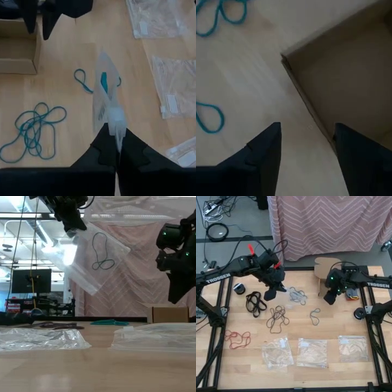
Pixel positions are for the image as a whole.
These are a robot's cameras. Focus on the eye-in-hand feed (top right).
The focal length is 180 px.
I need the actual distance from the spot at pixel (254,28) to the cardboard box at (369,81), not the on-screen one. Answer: approximately 12.6 cm
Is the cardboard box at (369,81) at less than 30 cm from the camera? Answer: yes
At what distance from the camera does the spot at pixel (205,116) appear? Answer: approximately 18.2 cm
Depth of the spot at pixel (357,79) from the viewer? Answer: approximately 17.0 cm
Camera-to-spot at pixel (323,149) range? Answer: approximately 17.0 cm
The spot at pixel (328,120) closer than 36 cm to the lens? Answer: yes
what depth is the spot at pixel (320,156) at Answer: approximately 17.0 cm
